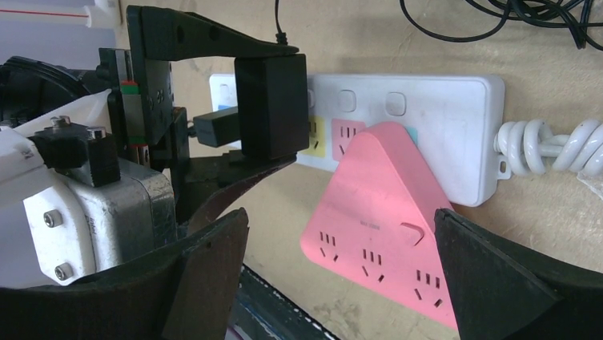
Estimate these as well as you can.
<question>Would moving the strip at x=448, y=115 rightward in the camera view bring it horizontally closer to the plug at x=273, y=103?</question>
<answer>No.</answer>
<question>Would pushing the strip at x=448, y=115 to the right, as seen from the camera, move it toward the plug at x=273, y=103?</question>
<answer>No.</answer>
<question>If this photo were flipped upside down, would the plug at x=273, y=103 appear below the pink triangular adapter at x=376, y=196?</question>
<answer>Yes.</answer>
